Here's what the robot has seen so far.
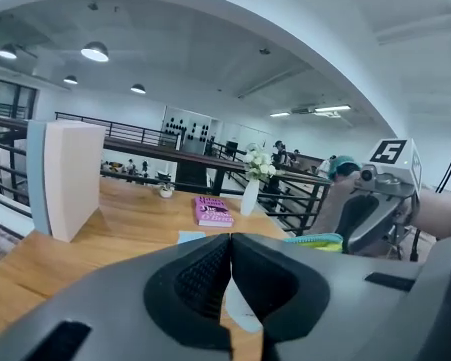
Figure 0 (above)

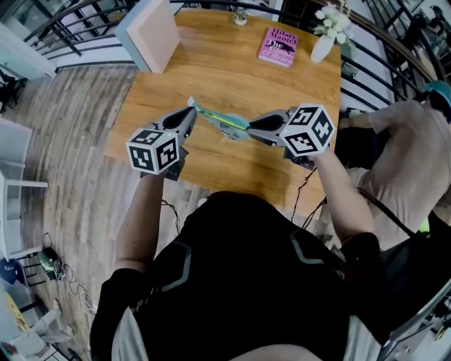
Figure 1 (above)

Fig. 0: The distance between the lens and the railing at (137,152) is 0.85m.
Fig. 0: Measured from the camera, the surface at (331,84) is 2.94m away.
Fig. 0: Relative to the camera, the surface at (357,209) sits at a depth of 0.18m.
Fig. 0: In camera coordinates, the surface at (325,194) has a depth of 1.54m.
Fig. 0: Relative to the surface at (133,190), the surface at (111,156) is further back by 3.48m.
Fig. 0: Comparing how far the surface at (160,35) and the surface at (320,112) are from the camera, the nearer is the surface at (160,35).
